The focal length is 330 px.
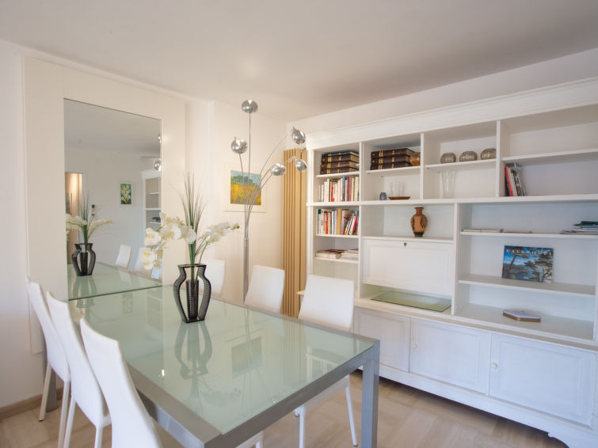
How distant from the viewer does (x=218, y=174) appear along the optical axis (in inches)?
127

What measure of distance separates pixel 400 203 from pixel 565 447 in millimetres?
1850

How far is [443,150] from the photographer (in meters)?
2.84

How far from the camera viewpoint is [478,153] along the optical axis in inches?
105

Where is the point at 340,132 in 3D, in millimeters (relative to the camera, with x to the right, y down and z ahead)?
(392, -854, 3057)

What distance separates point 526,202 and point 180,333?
2279mm

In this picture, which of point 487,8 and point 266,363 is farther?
point 487,8

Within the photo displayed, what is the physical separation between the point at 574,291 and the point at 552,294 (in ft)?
1.04

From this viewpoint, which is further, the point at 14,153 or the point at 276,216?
the point at 276,216

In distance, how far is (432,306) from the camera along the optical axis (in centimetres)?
264

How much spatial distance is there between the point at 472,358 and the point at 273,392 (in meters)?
1.77

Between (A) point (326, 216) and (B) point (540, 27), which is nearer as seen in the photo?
(B) point (540, 27)

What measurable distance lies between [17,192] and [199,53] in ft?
5.20

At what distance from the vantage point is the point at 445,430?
2.11 meters

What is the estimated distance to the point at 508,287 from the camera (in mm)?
2223

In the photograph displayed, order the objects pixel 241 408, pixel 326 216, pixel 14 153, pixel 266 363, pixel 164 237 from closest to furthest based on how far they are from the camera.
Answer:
pixel 241 408
pixel 266 363
pixel 164 237
pixel 14 153
pixel 326 216

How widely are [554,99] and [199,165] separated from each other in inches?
112

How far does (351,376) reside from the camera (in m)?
2.85

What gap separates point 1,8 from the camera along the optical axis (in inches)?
71.5

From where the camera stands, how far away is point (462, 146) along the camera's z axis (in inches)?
108

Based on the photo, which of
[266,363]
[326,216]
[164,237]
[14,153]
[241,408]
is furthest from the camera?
[326,216]

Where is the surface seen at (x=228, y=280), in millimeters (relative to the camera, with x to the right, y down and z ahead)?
(-718, 577, 3336)

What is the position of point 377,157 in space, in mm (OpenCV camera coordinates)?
(707, -603, 2949)
